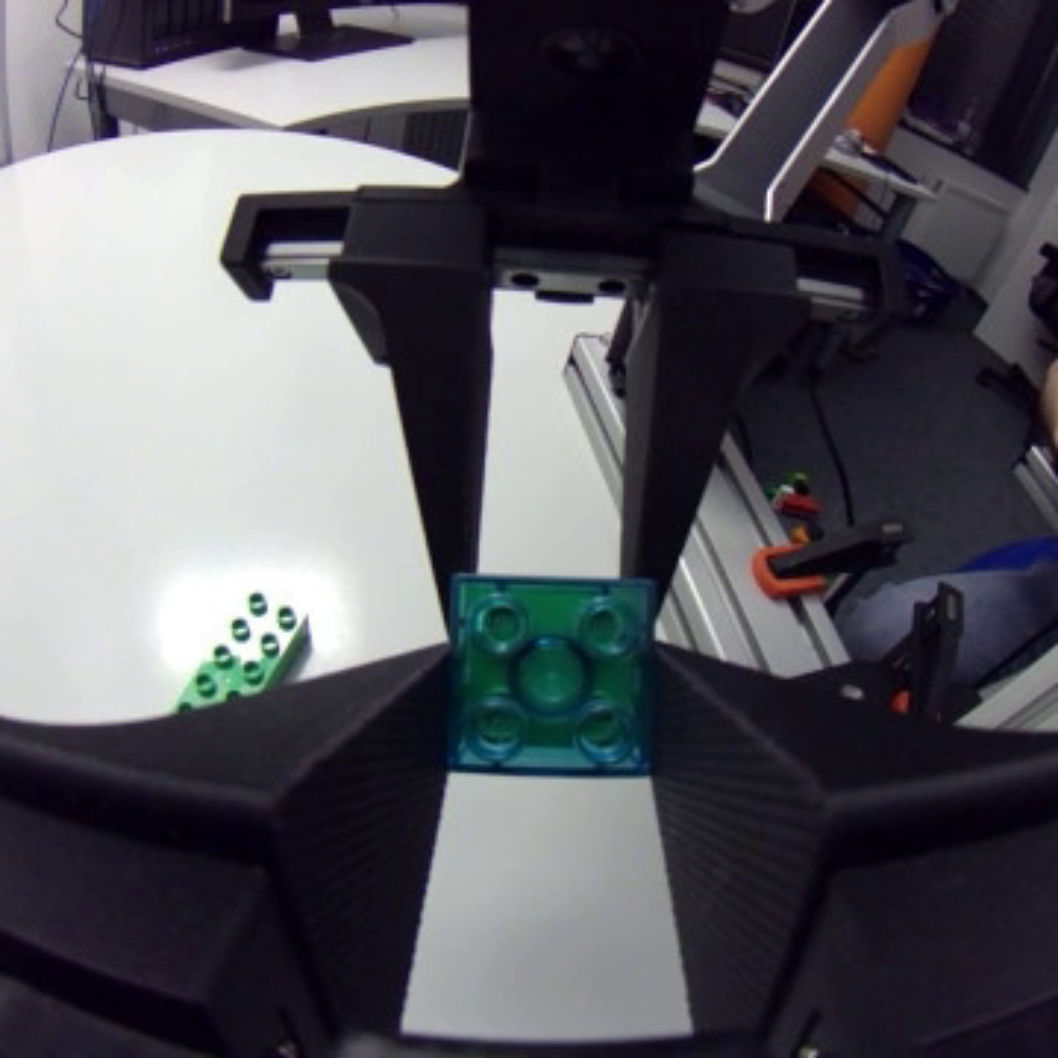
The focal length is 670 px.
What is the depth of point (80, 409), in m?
0.36
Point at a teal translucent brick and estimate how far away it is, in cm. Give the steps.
Pixel: (553, 636)
Edge pixels: (549, 770), (553, 579)
Size in pixels = √((553 - 549)² + (770 - 579)²) = 191 px
True size ≈ 3.0 cm
Distance from the camera = focal length · true size / size in pixels = 670 · 3.0 / 191 = 10.5 cm
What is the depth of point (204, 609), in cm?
29.4
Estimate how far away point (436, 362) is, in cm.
12.2
